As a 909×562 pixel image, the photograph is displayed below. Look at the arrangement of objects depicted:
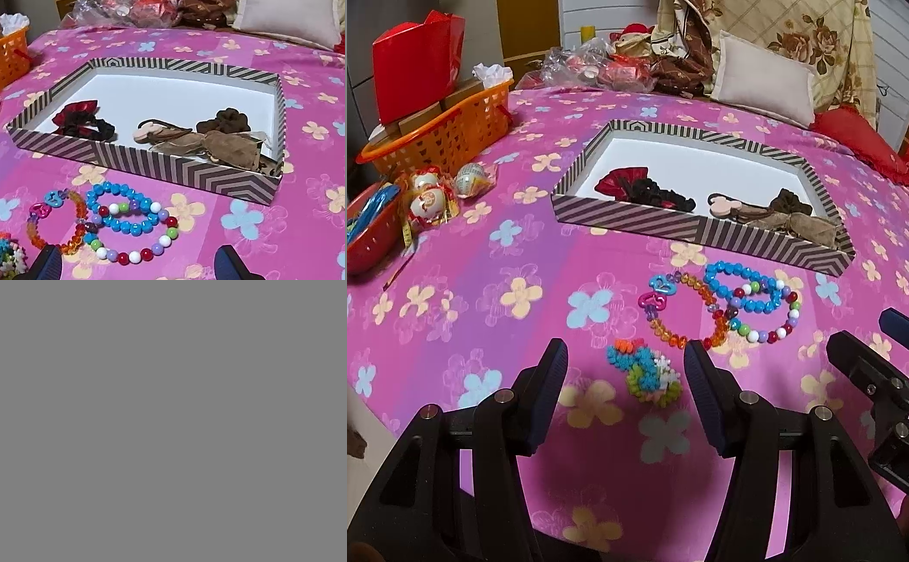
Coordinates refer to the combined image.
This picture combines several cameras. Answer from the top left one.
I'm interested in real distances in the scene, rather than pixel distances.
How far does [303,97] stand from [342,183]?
19.1cm

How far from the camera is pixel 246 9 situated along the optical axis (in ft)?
2.795

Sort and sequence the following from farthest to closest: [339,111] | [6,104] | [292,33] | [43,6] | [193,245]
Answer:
[43,6]
[292,33]
[6,104]
[339,111]
[193,245]

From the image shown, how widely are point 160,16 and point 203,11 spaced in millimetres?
156

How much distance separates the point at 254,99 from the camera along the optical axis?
0.369 m

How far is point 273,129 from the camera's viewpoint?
1.008 feet

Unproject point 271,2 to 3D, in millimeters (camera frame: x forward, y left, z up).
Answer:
(812, -379, 521)

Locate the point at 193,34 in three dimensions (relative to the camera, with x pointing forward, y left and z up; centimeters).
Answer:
(69.3, -6.9, 30.3)

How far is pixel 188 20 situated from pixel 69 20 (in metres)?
0.500

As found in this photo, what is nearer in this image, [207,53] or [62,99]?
[62,99]

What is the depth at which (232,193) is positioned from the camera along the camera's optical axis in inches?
8.94

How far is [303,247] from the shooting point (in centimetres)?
18.4

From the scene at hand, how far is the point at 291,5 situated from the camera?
2.570 ft

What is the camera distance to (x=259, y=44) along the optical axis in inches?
23.01

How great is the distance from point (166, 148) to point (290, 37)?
0.775m

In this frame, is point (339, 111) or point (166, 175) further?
point (339, 111)

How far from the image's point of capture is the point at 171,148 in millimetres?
265
